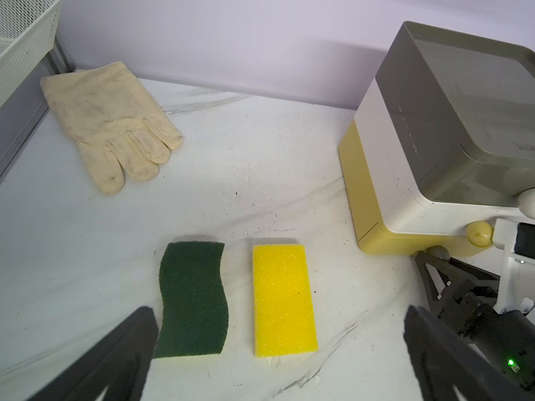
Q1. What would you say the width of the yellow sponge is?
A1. 6.8 centimeters

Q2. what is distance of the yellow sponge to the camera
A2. 28.1 centimeters

